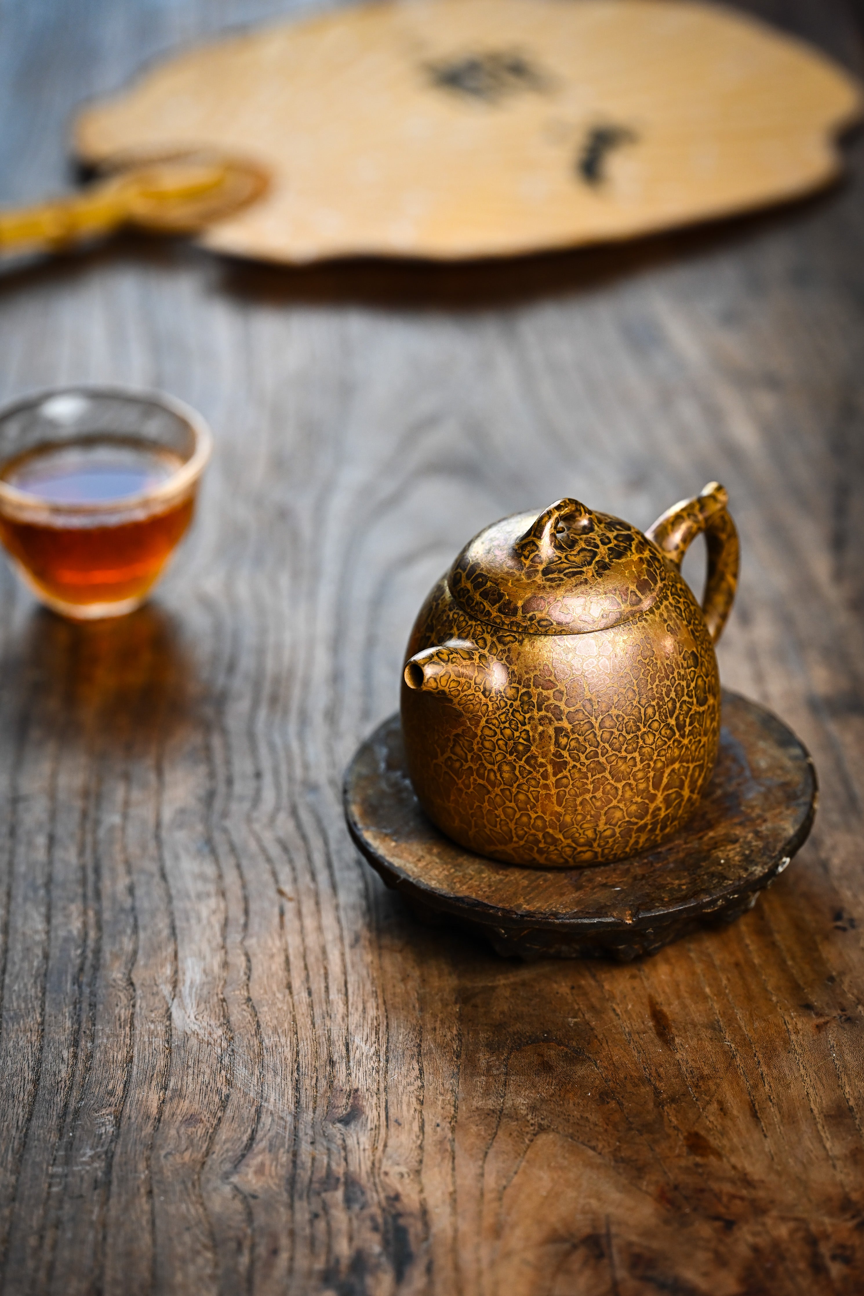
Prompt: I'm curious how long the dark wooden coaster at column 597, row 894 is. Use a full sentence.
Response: Measured along its longest side, the dark wooden coaster at column 597, row 894 is about 10.4 centimeters.

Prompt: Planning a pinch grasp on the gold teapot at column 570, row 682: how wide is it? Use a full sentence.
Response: A gripper closing on the gold teapot at column 570, row 682 needs an opening of about 10.2 centimeters.

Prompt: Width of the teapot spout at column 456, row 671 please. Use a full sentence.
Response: The teapot spout at column 456, row 671 is approximately 1.4 centimeters in width.

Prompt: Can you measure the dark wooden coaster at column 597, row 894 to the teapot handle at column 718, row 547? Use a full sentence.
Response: The vector from the dark wooden coaster at column 597, row 894 to the teapot handle at column 718, row 547 has a length of 10.5 centimeters.

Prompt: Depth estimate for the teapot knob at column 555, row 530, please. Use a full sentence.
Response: As far as I can tell, the teapot knob at column 555, row 530 is 47.6 centimeters from the camera.

